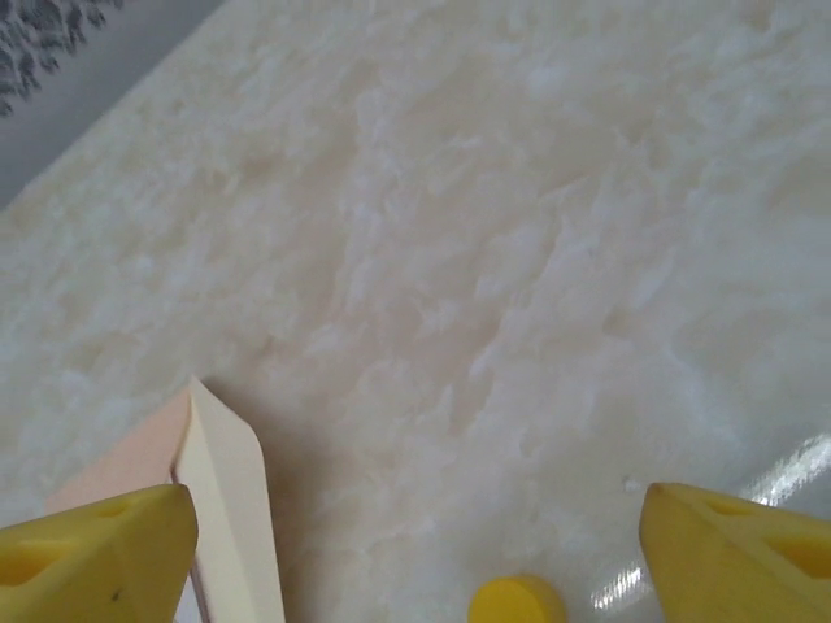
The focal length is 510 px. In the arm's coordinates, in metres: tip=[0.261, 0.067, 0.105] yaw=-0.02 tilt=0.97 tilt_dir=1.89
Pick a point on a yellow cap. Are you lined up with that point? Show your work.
Yellow cap: at (521, 597)
Spot straight below the gripper: (544, 530)
Offset right in the picture ≈ -0.004 m
Offset up in the picture ≈ -0.020 m
Picture right, in the arm's axes = (cos(yaw), sin(yaw)) = (cos(-0.02), sin(-0.02)) = (1.000, -0.020)
Picture up, in the arm's axes = (-sin(yaw), cos(yaw)) = (0.020, 1.000)
Move = offset right × picture right + offset up × picture up = -0.004 × (1.000, -0.020) + (-0.020) × (0.020, 1.000) = (-0.004, -0.020) m
New position = tip + move = (0.261, 0.067) + (-0.004, -0.020) = (0.257, 0.047) m
Length of the move = √((-0.004)² + (-0.020)²) = 0.02040 m
Lined up (within 0.02 m)? 0.02040 ≥ 0.02, so no
